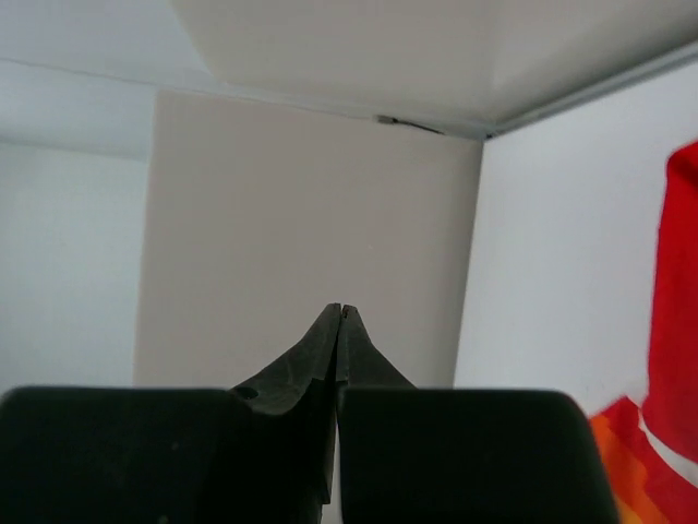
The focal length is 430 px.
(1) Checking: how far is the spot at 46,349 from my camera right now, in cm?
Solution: 178.5
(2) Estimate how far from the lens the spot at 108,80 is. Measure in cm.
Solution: 76.9
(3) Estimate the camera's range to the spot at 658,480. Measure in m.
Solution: 0.340
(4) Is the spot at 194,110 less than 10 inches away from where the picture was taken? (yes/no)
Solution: No
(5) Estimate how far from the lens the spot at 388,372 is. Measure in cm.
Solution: 8.8
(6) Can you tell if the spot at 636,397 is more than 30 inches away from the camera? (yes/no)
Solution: No
